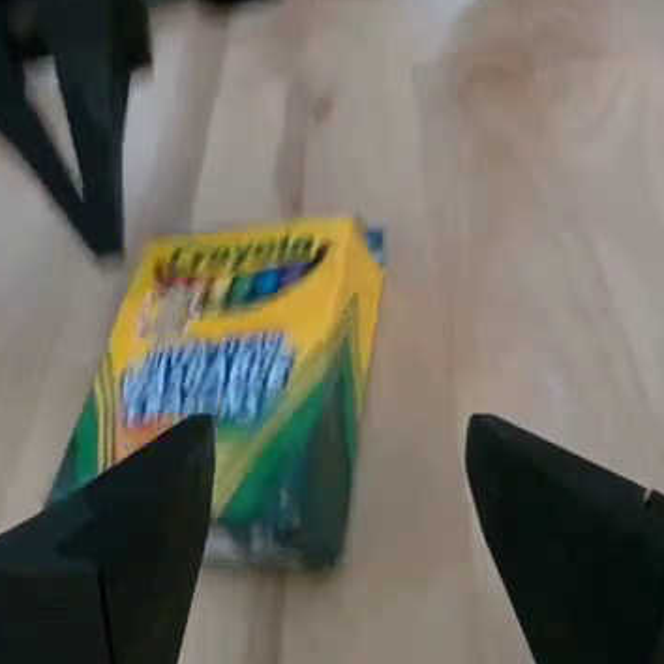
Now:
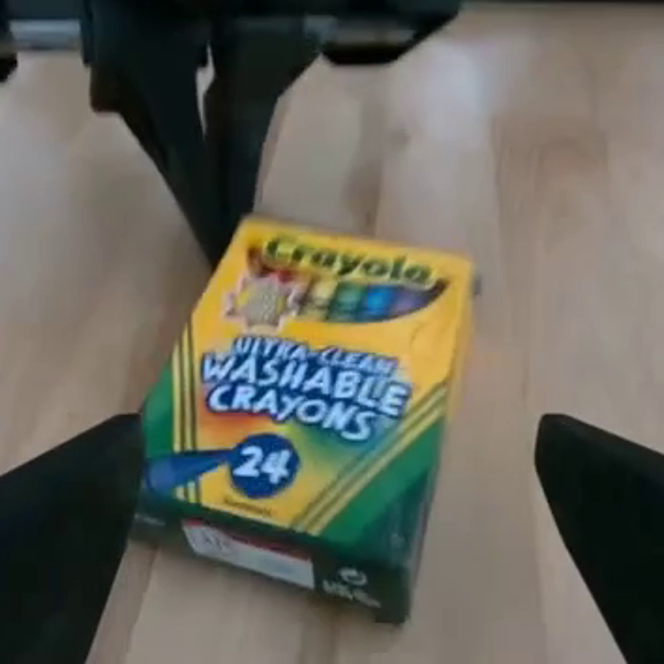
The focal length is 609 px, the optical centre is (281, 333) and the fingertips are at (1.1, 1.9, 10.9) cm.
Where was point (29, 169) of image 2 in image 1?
out of view
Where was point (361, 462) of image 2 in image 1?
[252, 440]
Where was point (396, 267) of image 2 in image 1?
[283, 245]
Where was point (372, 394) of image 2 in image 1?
[260, 373]
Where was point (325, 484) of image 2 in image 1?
[222, 468]
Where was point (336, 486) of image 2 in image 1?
[232, 468]
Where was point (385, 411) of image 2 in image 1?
[271, 386]
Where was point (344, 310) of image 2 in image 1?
[237, 300]
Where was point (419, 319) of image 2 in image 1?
[303, 290]
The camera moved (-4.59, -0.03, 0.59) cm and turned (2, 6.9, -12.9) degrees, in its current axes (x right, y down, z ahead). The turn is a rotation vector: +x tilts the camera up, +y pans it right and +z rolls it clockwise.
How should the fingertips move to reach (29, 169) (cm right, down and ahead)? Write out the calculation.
In image 1: out of view, so can't triangulate
Depth by eye ~ 26.6 cm
Right of the camera = (x - centre x) * depth / focal length = (29 - 281) * 26.6 / 609 = -11.0 cm
Down from the camera = (y - centre y) * depth / focal length = (169 - 333) * 26.6 / 609 = -7.2 cm
From the fingertips = (right, down, depth) - fingertips = (-11.0, -7.2, 26.6) - (1.1, 1.9, 10.9) = (-12.1, -9.1, 15.7) cm
Between the fingers? no
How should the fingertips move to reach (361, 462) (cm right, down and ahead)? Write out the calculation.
In image 1: (252, 440)
Lens distortion: small
Without the rotation = (252, 440) rotated by (-2, -6.9, 12.9) degrees = (152, 446)
Disparity in x = 152 - 361 = -209 px
Pixels from centre = 152 - 281 = -129 px
Depth = (focal length * move right - pixels from centre * move ahead) / disparity = (609 * (-4.59) - (-129) * 0.59) / (-209) = (-2795.31 - (-76.11)) / (-209) = -2719.2 / (-209) = 13.0 cm
Right of the camera = (x - centre x) * depth / focal length = (361 - 281) * 13.0 / 609 = 1.7 cm
Down from the camera = (y - centre y) * depth / focal length = (462 - 333) * 13.0 / 609 = 2.8 cm
From the fingertips = (right, down, depth) - fingertips = (1.7, 2.8, 13.0) - (1.1, 1.9, 10.9) = (0.6, 0.9, 2.1) cm
Between the fingers? no
